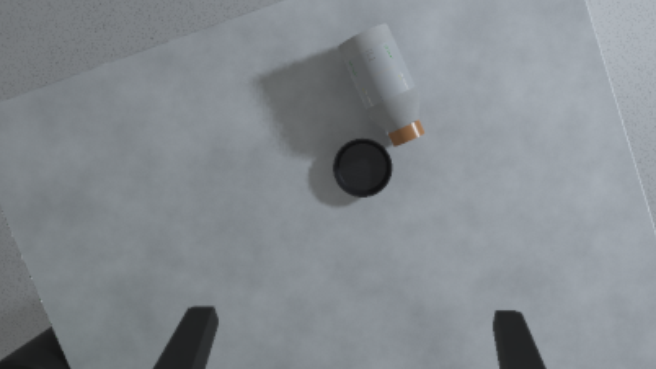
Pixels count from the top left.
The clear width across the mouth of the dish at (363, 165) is 5cm.
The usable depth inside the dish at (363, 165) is 1cm.
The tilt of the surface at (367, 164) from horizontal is 0°.
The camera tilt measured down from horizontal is 82°.
